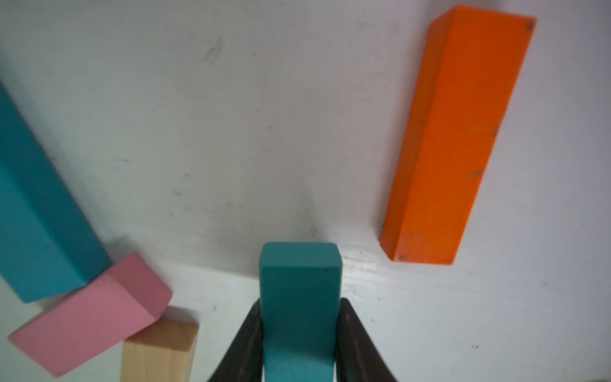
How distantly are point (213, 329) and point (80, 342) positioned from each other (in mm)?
57

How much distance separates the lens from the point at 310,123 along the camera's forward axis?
8.7 centimetres

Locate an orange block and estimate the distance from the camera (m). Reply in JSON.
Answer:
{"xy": [456, 139], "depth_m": 0.080}

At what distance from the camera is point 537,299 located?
11.7 centimetres

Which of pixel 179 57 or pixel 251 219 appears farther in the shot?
pixel 251 219

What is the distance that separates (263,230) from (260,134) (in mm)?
41

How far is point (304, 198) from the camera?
3.80 inches

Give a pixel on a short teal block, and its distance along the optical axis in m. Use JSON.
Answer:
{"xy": [299, 291], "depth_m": 0.075}

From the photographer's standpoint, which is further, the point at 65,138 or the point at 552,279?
the point at 552,279

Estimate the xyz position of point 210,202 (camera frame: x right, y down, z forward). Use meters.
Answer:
(-0.041, 0.006, 0.095)

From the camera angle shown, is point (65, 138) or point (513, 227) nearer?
point (65, 138)

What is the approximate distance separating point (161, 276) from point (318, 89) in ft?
0.36

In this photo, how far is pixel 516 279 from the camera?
0.11m

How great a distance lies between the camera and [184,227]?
3.86 inches

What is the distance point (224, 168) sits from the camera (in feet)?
0.30

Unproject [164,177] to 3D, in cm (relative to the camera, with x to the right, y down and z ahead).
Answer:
(-5.8, -0.4, 9.0)

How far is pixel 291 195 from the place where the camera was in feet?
0.31

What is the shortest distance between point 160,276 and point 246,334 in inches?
2.42

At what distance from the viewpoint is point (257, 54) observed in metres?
0.08
